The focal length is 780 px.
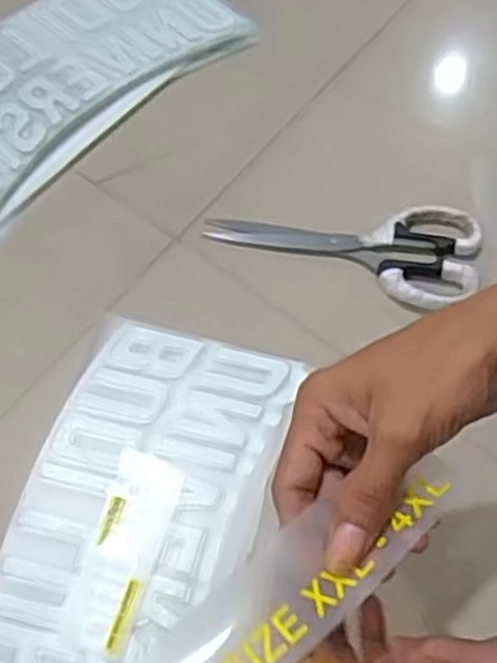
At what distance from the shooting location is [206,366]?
53.3cm

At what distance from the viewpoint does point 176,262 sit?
579mm

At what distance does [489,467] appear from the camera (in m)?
0.505

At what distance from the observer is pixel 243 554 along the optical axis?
0.479m

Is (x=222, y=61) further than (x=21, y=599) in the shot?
Yes

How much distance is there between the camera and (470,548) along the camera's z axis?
0.486m

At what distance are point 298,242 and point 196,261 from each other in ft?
0.251

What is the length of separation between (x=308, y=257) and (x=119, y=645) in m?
0.300

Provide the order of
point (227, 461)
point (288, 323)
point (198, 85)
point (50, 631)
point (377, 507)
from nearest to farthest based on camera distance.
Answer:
1. point (377, 507)
2. point (50, 631)
3. point (227, 461)
4. point (288, 323)
5. point (198, 85)

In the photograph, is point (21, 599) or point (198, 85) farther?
point (198, 85)

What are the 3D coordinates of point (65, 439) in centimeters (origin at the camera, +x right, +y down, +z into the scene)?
(-12.1, 7.1, 50.6)

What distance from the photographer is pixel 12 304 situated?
1.832 ft

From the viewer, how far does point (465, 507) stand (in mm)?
496

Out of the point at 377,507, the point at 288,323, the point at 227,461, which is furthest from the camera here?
the point at 288,323

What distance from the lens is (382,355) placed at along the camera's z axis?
33.5 centimetres

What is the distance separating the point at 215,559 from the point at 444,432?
0.695 feet

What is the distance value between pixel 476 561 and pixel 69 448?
10.70 inches

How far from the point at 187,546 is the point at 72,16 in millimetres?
455

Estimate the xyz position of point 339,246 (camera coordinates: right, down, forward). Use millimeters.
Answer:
(67, -62, 579)

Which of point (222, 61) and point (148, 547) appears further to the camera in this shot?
point (222, 61)

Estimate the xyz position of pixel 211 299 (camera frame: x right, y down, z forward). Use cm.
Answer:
(-2.7, -2.3, 57.4)

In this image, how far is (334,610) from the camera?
30.9 cm

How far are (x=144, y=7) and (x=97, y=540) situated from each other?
0.450m
